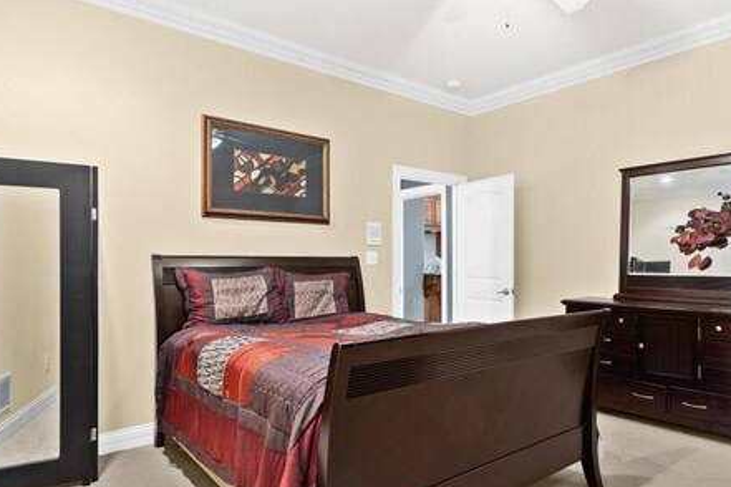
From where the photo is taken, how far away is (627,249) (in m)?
3.85

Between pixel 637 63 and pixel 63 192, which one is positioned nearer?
pixel 63 192

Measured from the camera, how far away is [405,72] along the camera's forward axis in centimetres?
460

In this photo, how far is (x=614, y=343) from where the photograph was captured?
349 cm

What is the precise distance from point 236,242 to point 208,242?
20 cm

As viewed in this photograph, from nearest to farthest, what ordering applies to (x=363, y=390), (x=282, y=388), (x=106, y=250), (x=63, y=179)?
(x=363, y=390), (x=282, y=388), (x=63, y=179), (x=106, y=250)

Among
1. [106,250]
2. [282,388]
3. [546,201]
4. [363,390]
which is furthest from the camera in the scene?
[546,201]

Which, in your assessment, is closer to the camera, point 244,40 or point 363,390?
point 363,390

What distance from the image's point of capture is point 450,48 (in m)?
4.09

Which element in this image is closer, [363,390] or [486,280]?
[363,390]

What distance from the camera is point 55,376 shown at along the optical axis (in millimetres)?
2808

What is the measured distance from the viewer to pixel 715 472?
2561 millimetres

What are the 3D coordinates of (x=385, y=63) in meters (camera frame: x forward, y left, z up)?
(4.44, -0.19, 1.49)

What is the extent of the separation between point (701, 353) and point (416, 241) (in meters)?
4.61

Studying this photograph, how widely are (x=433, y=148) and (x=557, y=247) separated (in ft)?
5.09

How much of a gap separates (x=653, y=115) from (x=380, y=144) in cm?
225

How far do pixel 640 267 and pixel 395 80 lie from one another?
2.64 meters

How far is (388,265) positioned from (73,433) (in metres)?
2.64

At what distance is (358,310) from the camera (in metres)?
4.26

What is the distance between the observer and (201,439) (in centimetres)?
268

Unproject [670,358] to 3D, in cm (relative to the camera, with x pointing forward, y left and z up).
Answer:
(317, -201, -76)

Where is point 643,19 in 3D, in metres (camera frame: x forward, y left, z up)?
(3.44, -1.91, 1.54)

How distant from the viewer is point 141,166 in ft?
11.6
